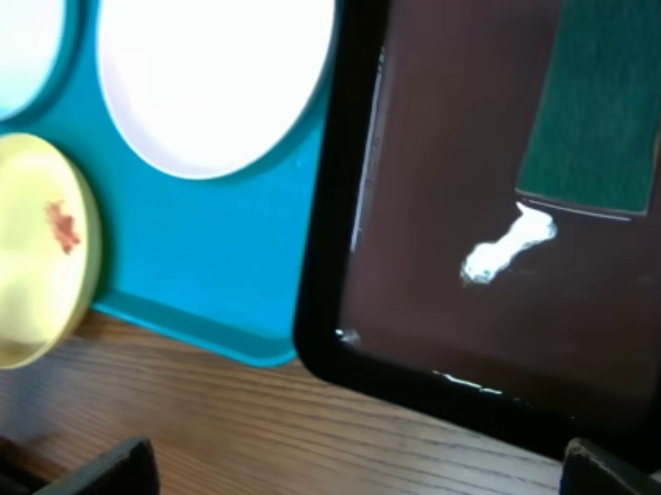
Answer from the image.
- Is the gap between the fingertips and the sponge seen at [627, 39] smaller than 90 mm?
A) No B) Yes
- A
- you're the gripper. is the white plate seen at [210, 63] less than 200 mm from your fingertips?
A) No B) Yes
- A
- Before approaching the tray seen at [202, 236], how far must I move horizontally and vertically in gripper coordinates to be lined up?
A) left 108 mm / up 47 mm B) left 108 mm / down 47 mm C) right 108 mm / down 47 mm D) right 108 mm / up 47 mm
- B
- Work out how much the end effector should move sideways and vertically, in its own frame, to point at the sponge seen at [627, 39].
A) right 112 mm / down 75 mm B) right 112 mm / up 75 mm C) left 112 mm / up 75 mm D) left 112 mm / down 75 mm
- B
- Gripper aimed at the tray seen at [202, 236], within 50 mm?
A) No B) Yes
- A
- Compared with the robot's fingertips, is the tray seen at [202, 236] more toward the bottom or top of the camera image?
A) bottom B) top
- B
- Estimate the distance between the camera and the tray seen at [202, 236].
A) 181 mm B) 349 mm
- B
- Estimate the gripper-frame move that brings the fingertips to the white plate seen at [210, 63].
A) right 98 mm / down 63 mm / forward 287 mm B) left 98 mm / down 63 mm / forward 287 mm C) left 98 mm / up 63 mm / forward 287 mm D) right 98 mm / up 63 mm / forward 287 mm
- C
